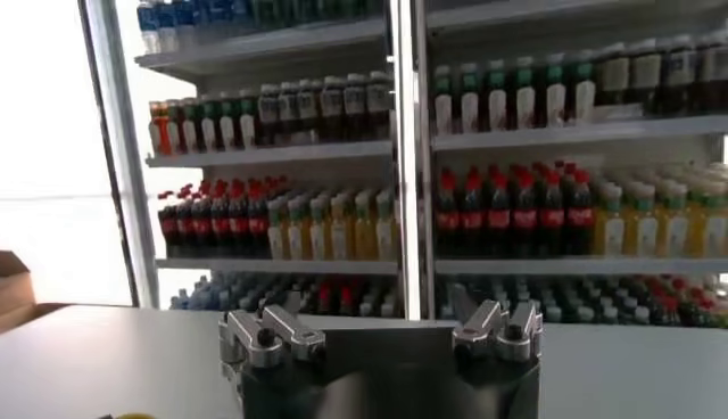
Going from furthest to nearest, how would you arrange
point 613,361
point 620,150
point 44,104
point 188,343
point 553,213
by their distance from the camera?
point 44,104 > point 620,150 > point 553,213 > point 188,343 > point 613,361

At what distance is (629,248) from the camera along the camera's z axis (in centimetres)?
74.3

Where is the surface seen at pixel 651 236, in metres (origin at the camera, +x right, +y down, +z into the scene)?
(0.551, 0.043, 0.729)

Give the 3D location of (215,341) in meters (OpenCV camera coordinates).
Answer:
(-0.226, 0.188, 0.556)

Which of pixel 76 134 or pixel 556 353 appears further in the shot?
pixel 76 134

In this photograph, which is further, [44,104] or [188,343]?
[44,104]

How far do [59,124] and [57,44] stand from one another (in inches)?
14.05

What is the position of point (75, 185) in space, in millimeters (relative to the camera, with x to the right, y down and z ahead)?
(-1456, -144, 1861)

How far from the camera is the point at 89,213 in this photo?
1892 millimetres

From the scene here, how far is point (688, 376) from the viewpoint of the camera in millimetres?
422

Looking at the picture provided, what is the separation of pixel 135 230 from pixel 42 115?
1300 mm

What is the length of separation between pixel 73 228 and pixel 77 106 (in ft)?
2.037

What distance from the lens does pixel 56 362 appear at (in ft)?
1.737

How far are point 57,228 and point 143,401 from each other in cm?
201.8

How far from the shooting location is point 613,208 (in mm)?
743

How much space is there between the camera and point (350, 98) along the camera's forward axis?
0.813m

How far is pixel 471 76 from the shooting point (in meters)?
0.758

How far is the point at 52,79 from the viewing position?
1738 mm

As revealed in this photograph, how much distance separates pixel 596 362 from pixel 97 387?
0.618m

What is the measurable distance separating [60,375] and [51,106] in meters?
1.823

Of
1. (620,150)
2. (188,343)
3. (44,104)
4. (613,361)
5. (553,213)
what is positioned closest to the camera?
(613,361)

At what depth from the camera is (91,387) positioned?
18.51 inches

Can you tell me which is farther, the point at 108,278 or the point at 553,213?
the point at 108,278
